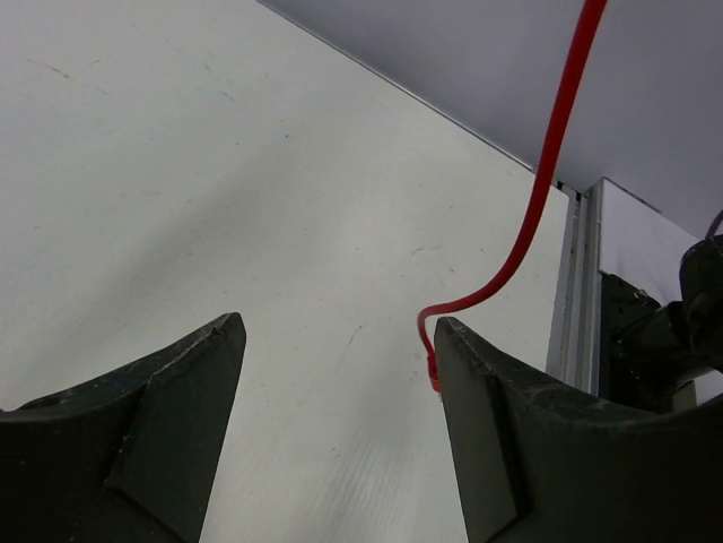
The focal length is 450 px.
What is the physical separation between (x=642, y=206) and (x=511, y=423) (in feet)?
2.115

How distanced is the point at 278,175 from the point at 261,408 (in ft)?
0.663

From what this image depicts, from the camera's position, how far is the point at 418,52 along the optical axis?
0.566 metres

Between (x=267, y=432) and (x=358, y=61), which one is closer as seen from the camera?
(x=267, y=432)

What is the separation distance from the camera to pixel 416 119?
1.691 ft

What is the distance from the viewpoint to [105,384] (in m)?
0.088

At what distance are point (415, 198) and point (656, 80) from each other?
0.331 m

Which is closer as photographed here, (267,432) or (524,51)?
(267,432)

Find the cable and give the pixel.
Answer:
[531,204]

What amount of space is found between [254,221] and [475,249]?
0.208 metres

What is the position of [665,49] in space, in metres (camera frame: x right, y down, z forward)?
(0.343, -0.248, 0.481)

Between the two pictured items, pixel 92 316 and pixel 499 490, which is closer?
pixel 499 490

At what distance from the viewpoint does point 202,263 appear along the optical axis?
0.308m

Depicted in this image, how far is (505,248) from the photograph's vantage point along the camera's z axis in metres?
0.441

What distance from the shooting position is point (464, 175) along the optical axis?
48.5cm

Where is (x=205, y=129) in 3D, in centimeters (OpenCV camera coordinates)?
(-12.8, -12.6, 38.0)

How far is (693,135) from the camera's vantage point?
0.525m

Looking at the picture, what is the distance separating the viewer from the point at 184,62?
0.421 m
